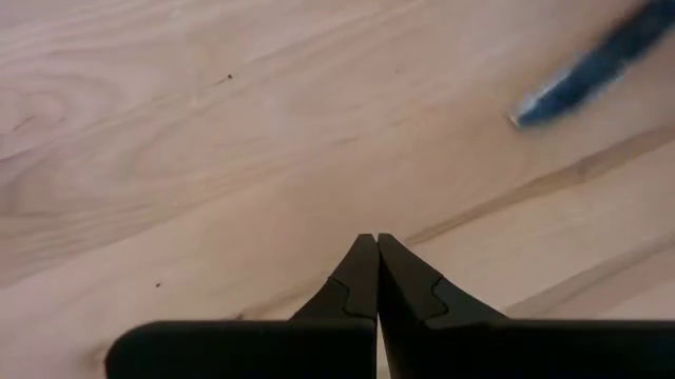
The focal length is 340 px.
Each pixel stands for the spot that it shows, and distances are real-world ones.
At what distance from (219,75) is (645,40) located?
0.634 feet

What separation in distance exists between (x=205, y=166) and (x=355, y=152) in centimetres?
6.3

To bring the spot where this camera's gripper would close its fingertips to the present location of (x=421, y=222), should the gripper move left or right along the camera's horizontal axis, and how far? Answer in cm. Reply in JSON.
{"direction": "right", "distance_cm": 2.5}

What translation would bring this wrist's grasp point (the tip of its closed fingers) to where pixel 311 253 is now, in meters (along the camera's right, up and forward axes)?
(-0.022, -0.006, 0.035)

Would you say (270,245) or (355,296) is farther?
(270,245)

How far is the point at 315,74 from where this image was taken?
0.473ft

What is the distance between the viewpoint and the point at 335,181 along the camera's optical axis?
5.70 inches

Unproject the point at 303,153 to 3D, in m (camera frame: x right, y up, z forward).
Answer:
(-0.015, 0.017, 0.144)

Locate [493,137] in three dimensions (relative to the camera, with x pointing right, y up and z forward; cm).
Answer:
(6.8, 2.5, 15.1)

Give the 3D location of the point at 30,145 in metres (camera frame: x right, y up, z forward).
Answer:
(-0.124, 0.019, 0.135)

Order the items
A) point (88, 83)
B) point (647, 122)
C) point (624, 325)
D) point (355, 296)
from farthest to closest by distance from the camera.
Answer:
point (647, 122) → point (88, 83) → point (355, 296) → point (624, 325)

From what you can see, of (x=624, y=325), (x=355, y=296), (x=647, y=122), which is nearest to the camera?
(x=624, y=325)

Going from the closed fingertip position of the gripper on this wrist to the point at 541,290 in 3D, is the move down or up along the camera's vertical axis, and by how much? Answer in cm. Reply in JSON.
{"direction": "down", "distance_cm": 2.5}

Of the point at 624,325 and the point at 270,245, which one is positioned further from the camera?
the point at 270,245

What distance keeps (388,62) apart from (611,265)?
138 millimetres

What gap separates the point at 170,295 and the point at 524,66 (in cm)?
18.2

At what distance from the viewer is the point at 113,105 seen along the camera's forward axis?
5.40 inches

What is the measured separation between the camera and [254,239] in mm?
142

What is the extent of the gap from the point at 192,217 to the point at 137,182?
0.03 m

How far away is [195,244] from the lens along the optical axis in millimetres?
140

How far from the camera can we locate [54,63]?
0.444 feet

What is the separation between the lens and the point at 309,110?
14.4 cm

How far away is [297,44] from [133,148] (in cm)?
8.0

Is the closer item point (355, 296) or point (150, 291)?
point (355, 296)

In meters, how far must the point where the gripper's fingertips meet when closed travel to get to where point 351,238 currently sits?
0.04

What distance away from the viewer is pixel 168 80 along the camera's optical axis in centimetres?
13.9

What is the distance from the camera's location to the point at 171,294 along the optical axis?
139mm
